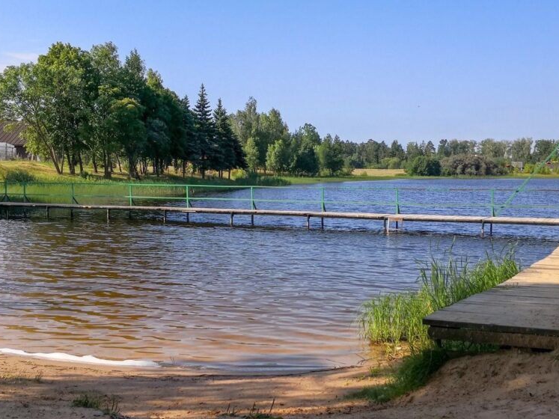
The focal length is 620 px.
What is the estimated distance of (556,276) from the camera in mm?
7256

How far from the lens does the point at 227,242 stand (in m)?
18.6

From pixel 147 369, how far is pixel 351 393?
2.33 m

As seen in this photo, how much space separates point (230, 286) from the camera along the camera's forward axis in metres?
11.2

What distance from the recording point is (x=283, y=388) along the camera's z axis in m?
5.47

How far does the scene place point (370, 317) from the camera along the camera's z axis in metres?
7.37

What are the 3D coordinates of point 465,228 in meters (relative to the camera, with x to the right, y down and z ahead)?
(7.03, 0.72, 23.19)

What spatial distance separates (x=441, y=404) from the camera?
4.01m

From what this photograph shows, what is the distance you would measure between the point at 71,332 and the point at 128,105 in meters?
40.6

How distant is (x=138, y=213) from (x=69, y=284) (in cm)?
1865

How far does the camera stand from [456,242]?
18686 millimetres

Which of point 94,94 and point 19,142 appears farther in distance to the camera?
point 19,142

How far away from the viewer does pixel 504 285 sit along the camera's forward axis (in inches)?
259

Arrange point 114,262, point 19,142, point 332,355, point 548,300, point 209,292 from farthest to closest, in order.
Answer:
point 19,142 > point 114,262 > point 209,292 > point 332,355 > point 548,300

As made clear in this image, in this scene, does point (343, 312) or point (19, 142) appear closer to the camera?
point (343, 312)

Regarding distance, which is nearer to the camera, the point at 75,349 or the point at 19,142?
the point at 75,349

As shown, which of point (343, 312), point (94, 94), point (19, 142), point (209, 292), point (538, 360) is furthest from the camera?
point (19, 142)

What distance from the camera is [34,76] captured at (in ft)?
144

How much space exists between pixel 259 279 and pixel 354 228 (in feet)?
38.1

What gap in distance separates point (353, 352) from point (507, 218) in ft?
45.6

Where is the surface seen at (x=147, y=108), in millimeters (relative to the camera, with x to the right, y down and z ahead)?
(-11543, -8836, 53795)

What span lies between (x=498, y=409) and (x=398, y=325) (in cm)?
328

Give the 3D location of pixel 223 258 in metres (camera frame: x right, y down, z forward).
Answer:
(-1.37, 1.20, 15.08)
